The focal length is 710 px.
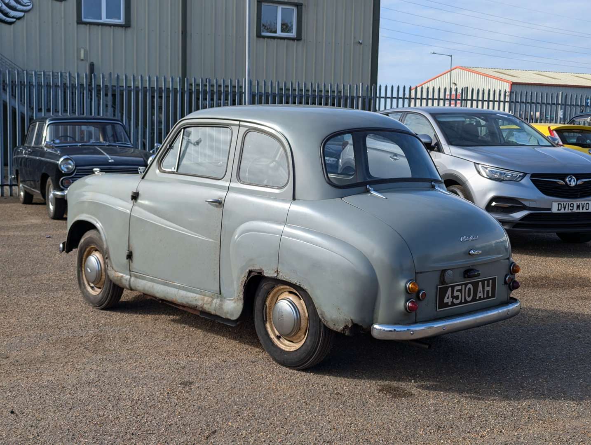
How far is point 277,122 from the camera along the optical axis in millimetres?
4914

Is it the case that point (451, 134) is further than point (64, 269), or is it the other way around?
point (451, 134)

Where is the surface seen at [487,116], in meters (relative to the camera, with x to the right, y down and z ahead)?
(2.78, -1.54, 10.23)

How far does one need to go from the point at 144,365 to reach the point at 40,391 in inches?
27.9

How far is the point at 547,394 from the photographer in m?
4.31

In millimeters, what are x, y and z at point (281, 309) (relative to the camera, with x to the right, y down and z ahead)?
(-92, 559, 4551)

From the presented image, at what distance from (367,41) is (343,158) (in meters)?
19.6

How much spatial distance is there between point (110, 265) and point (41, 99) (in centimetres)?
1077

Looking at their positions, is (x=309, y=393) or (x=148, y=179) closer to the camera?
(x=309, y=393)

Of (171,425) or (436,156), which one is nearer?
(171,425)

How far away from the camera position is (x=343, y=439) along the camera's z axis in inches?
142

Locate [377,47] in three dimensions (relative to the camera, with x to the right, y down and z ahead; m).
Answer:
(2.73, -5.85, 23.56)

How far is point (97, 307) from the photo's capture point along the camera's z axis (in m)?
6.12

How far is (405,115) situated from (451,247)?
6.40 m

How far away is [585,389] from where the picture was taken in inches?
173

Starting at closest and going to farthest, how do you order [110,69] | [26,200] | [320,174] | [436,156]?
[320,174] < [436,156] < [26,200] < [110,69]

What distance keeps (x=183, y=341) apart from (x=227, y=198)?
1.14 metres

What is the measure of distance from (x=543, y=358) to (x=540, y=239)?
18.3ft

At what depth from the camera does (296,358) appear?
4.51 metres

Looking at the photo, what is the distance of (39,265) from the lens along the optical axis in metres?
7.98

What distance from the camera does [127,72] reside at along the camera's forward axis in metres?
21.0

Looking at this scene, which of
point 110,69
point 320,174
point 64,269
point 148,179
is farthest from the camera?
point 110,69

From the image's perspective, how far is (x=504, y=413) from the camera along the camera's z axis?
3.99 metres
